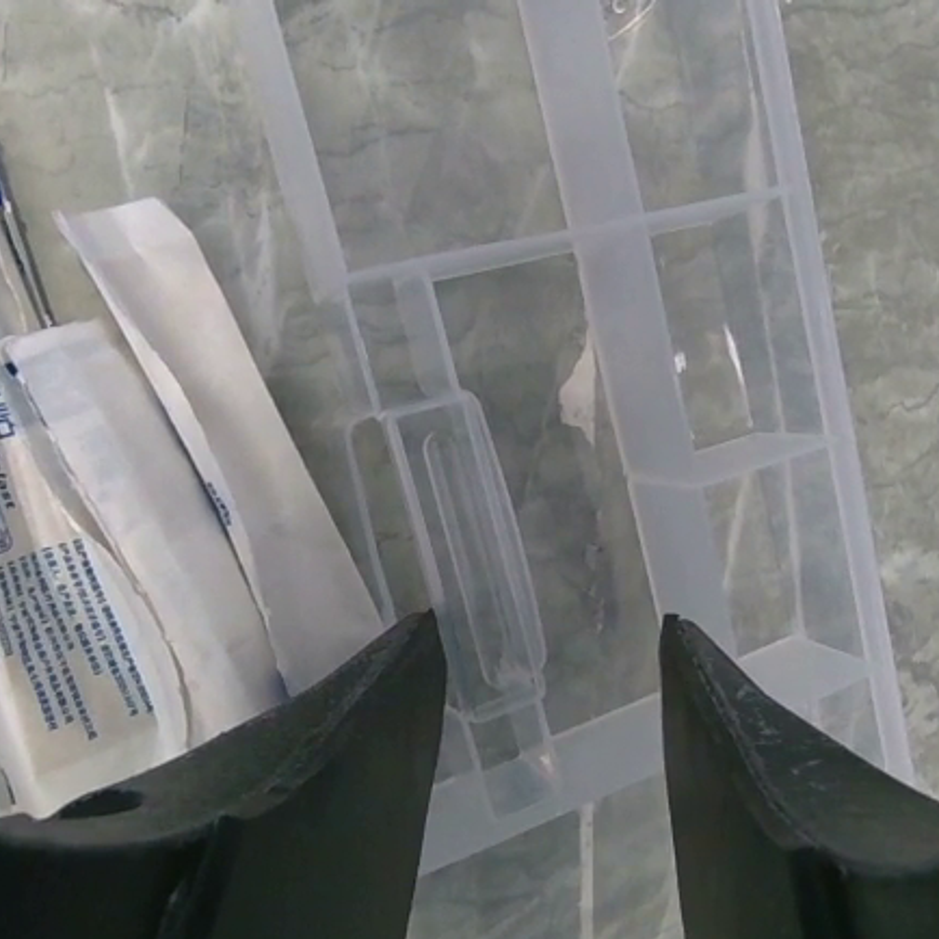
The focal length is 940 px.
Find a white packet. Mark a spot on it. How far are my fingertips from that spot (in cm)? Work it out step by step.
Where the fingertips would meet: at (549, 635), depth: about 14.9 cm
White packet: at (135, 243), depth: about 13.8 cm
Ahead = object depth - fingertip depth = 13.8 - 14.9 = -1.1 cm
Right of the fingertips: about -6.1 cm
Down from the fingertips: about -5.9 cm
Distance = sqrt(ahead^2 + right^2 + down^2) = sqrt((-1.1)^2 + (-6.1)^2 + (-5.9)^2) = 8.6 cm
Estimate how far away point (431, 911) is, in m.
0.175
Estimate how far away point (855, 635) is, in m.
0.209
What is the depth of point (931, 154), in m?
0.206
